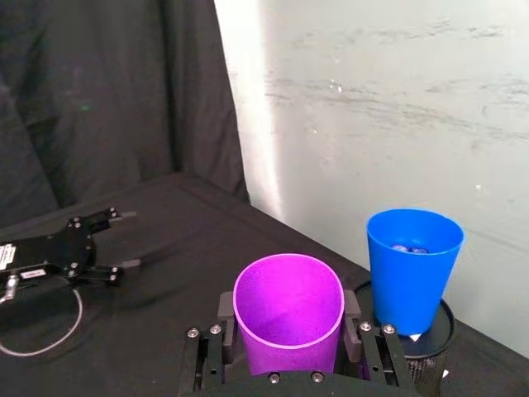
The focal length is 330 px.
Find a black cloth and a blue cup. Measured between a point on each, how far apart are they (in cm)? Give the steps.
Black cloth: at (195, 236), depth ≈ 58.7 cm
Blue cup: at (408, 280), depth ≈ 21.6 cm
Gap across the image ≈ 22.0 cm
Depth gap = 58.7 - 21.6 = 37.1 cm
Total distance = √(gap across the image² + depth gap²) = √(22.0² + 37.1²) = 43.1 cm
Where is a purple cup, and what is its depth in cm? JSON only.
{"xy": [287, 294], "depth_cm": 17.5}
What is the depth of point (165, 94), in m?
0.815
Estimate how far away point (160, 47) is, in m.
0.775
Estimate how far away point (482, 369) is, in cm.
31.3
